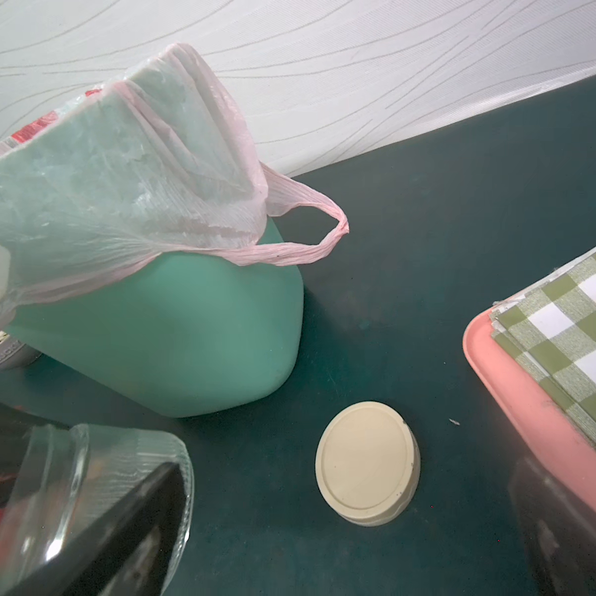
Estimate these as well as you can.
Would a ruler show the lid at <368, 452> as wider than 6 inches?
a) No b) Yes
Answer: a)
If I'm looking through this camera, how far away is the lid at <368, 452>?
a) 16.9 inches b) 28.0 inches c) 10.2 inches d) 6.1 inches
Answer: c)
